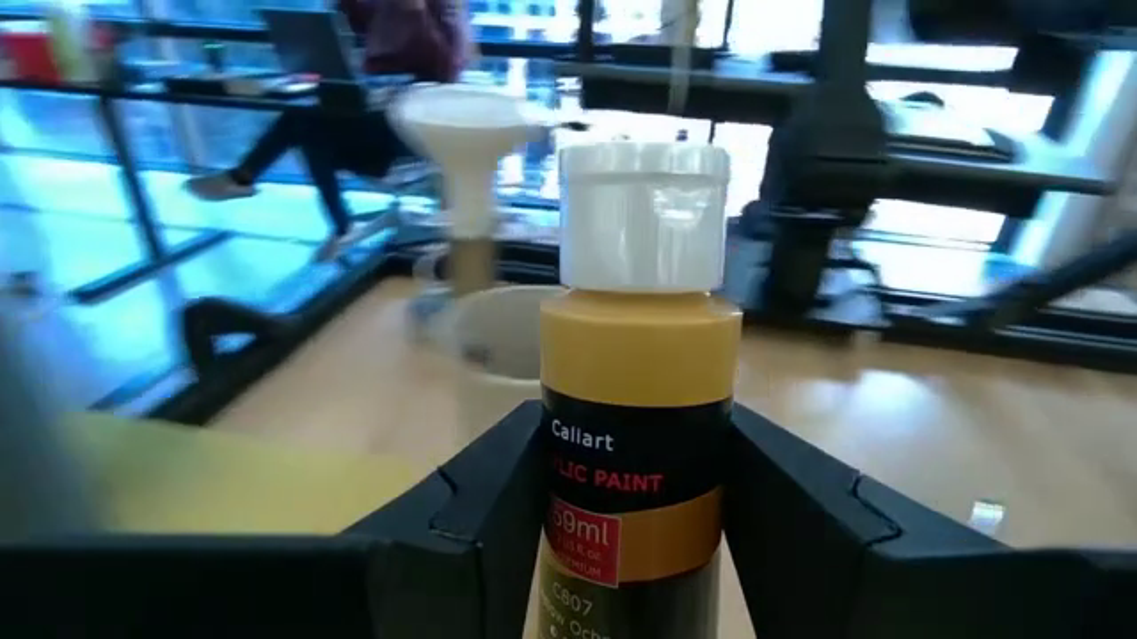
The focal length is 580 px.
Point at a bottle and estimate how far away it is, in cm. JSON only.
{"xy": [642, 336], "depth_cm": 8.1}
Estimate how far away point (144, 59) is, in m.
2.009
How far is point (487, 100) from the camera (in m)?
0.385
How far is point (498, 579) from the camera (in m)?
0.067
